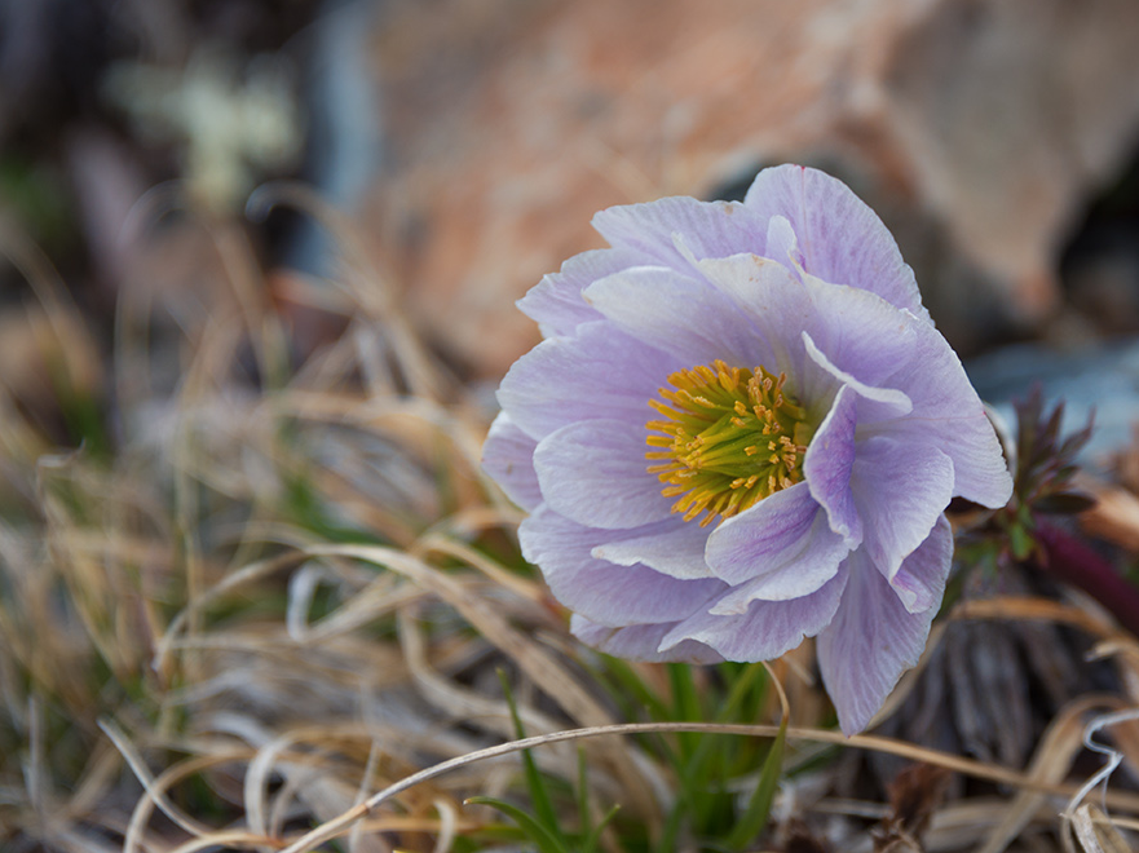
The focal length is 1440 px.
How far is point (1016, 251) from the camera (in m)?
0.201
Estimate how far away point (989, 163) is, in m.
0.205
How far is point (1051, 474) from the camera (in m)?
0.123
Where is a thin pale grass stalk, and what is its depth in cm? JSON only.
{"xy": [585, 734], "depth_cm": 12.0}
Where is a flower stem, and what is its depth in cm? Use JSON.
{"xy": [1130, 613], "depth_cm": 13.7}
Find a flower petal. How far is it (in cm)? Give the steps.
Position in the image: (919, 379)
Endpoints: (813, 279), (1011, 490)
Size in the image = √((1011 − 813)² + (490 − 279)²) = 289 px
Actual size ≈ 2.2 cm
Depth = focal length × actual size ÷ size in the image = 1440 × 2.2 ÷ 289 = 11.0 cm
